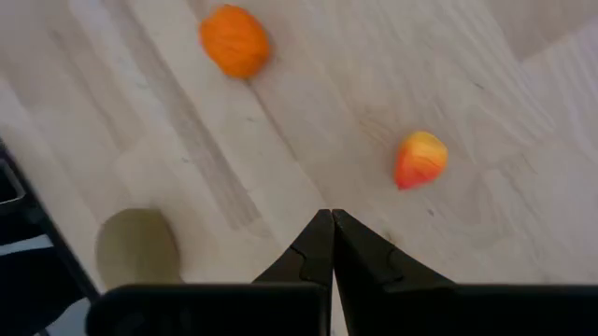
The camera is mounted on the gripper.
Input: the spot at pixel (x=299, y=261) vs the spot at pixel (x=110, y=239), which is further away
Format: JSON
Output: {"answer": "spot at pixel (x=110, y=239)"}
Input: What's the distance between the spot at pixel (x=299, y=261) and the spot at pixel (x=185, y=120)? Report lengths in mm. Roughly is fine. Format: JSON
Output: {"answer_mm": 187}
Input: Measure the spot at pixel (x=49, y=86) to the spot at pixel (x=187, y=196), straight line. Report lengths in mm. Roughly is fine. Format: JSON
Output: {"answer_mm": 151}
Input: Checking: how far is the spot at pixel (x=185, y=120) from my camera right now? Report lengths in mm. Roughly is fine. Format: JSON
Output: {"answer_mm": 223}
Input: Depth to the spot at pixel (x=187, y=196), please. Report lengths in mm. Roughly is fine. Format: JSON
Output: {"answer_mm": 235}
Input: Camera-to-spot at pixel (x=263, y=211) range? Report lengths in mm. Roughly is fine. Format: JSON
Output: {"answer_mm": 221}
